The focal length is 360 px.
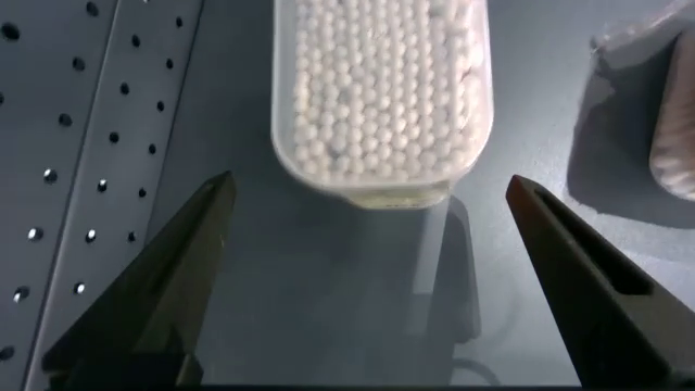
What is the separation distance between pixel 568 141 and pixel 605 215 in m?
0.04

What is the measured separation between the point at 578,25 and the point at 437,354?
170mm

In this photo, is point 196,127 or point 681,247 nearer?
point 681,247

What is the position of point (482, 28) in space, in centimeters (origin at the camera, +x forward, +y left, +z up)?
(10.3, -4.0, 5.0)

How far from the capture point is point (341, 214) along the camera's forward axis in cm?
18.7

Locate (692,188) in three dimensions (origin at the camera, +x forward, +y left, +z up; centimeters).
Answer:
(14.3, -14.1, 0.5)

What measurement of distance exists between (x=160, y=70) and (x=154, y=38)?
16 mm

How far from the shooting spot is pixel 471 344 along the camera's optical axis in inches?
6.59

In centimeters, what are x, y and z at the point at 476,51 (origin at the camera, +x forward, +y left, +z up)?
(10.2, -3.8, 4.3)

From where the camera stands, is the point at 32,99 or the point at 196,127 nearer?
the point at 32,99

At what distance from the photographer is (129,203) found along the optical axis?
0.19 meters

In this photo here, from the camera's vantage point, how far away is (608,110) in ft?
0.54

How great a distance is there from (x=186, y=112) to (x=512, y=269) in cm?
19.7

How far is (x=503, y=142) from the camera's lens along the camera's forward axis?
0.17m

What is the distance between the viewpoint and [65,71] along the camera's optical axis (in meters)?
0.15

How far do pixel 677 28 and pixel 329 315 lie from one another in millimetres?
207

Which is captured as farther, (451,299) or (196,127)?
(196,127)

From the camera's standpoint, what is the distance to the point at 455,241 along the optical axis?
0.17m

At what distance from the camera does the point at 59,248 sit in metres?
0.16

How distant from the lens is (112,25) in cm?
16.4

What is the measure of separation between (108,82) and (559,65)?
215 mm
